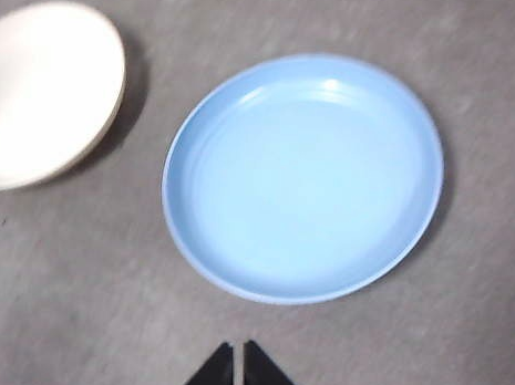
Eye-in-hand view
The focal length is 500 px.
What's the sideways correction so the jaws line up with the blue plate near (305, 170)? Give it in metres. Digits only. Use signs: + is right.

0.053

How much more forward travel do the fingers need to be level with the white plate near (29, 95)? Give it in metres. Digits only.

0.390

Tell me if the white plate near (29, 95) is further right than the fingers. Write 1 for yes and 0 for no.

0

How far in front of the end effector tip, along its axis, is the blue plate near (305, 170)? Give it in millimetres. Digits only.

271

